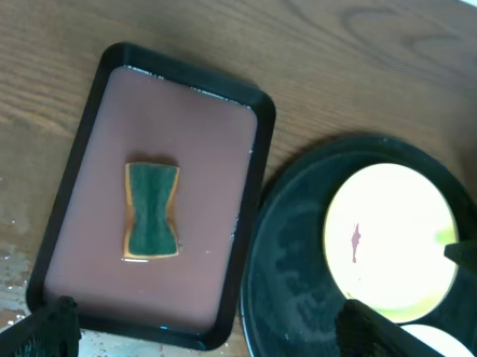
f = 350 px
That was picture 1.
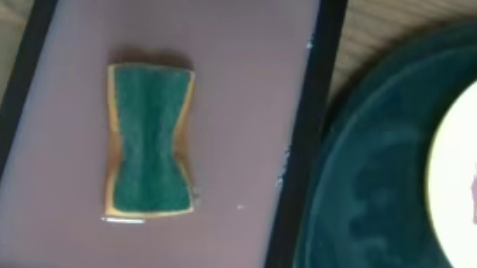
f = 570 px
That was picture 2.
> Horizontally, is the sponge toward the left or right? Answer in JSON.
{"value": "left"}
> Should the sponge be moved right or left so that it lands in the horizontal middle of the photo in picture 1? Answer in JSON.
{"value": "right"}
